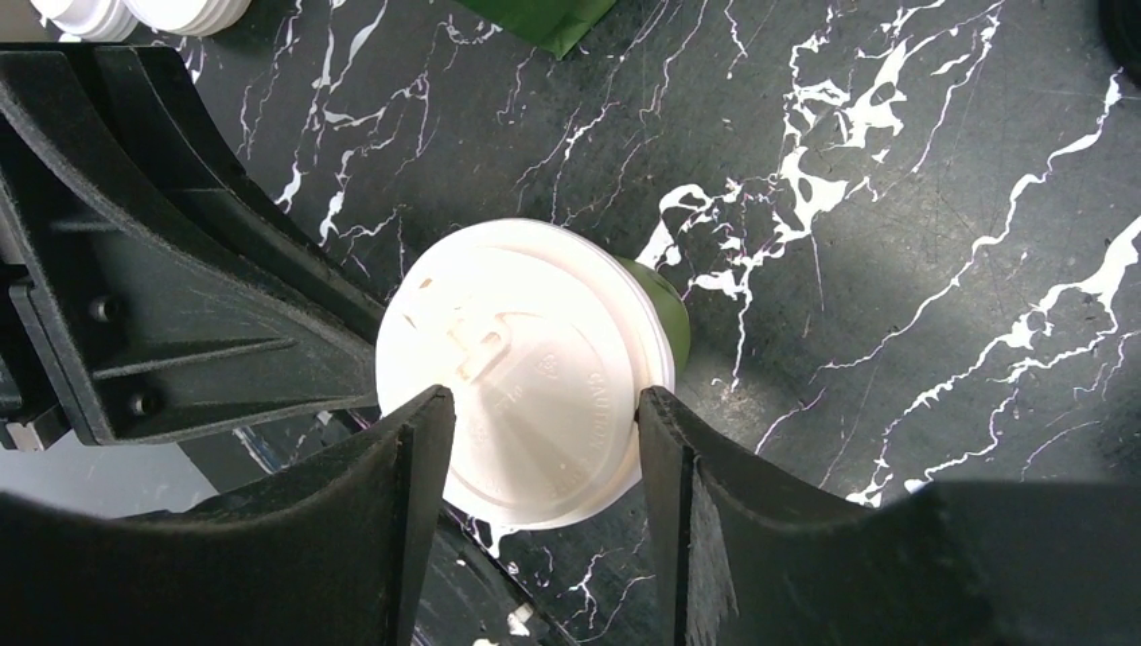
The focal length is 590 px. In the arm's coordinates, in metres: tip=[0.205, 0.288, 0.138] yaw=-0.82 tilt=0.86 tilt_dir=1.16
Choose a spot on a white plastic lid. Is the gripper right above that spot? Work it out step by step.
White plastic lid: pixel (521, 323)
Spot straight below the gripper: (540, 397)
Offset right in the picture: about -0.005 m
Offset up in the picture: about 0.018 m
Picture right, in the arm's axes = (cos(yaw), sin(yaw)) = (cos(-0.82), sin(-0.82)) = (0.682, -0.731)
Picture up, in the arm's axes = (-sin(yaw), cos(yaw)) = (0.731, 0.682)
Move = offset right * picture right + offset up * picture up = -0.005 * (0.682, -0.731) + 0.018 * (0.731, 0.682) = (0.010, 0.016) m
Goal = tip + move = (0.205, 0.288) + (0.010, 0.016) = (0.215, 0.304) m
Distance to move = sqrt(0.010^2 + 0.016^2) = 0.019 m
Lined up (within 0.02 m)? 0.019 < 0.02, so yes
